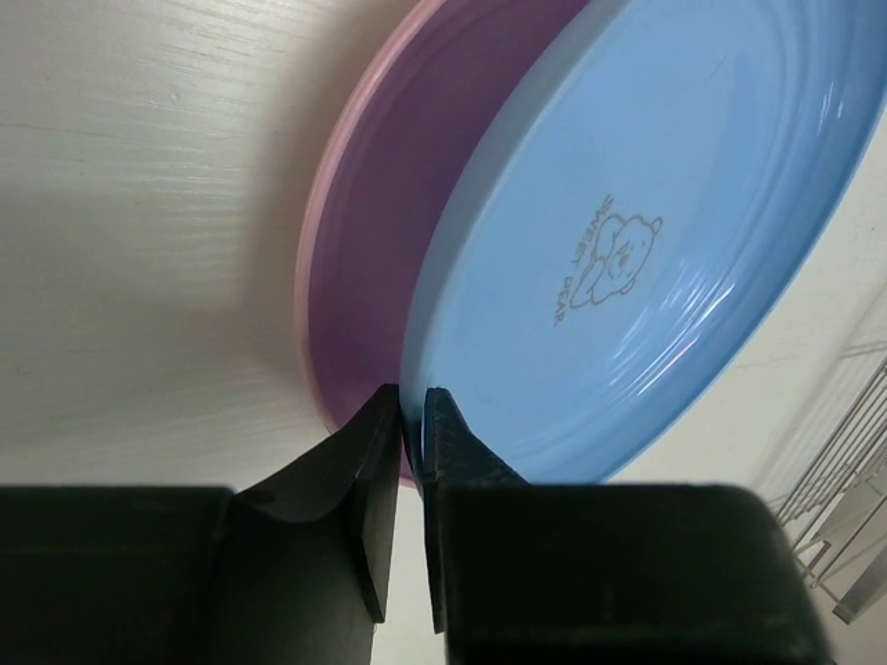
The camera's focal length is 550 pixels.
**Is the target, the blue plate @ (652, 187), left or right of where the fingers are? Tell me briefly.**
To bring the tool in line with the blue plate @ (652, 187), nudge it right.

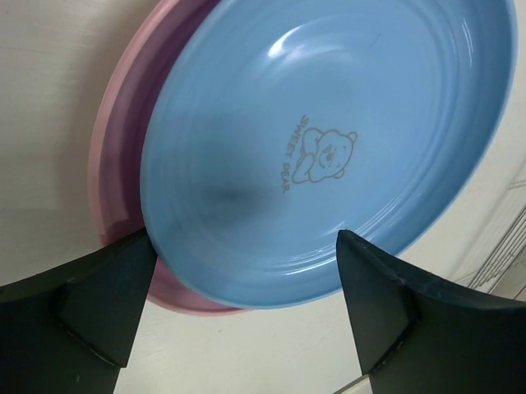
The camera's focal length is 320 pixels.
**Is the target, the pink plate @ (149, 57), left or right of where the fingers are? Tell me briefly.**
To bring the tool in line with the pink plate @ (149, 57), nudge it left.

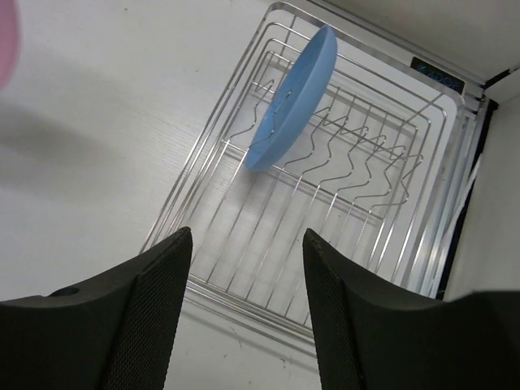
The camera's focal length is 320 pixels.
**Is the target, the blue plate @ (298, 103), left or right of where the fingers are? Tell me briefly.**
To bring the tool in line with the blue plate @ (298, 103), nudge it right.

